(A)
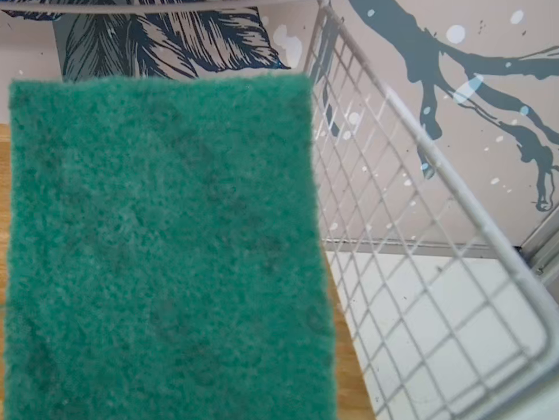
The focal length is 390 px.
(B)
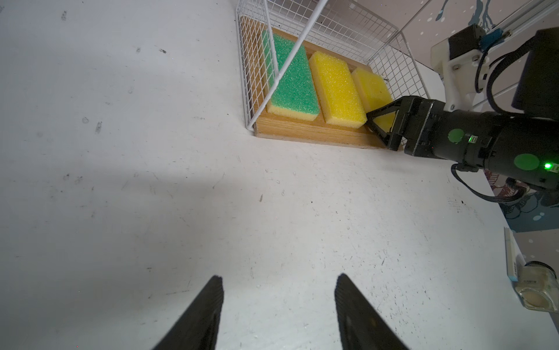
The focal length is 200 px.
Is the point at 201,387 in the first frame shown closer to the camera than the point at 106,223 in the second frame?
Yes
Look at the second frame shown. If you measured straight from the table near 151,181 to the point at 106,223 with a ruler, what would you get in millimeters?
42
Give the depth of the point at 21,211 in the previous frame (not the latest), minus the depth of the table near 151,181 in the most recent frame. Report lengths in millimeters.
-106
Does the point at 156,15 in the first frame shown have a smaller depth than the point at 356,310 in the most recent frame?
No
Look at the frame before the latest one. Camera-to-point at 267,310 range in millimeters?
79
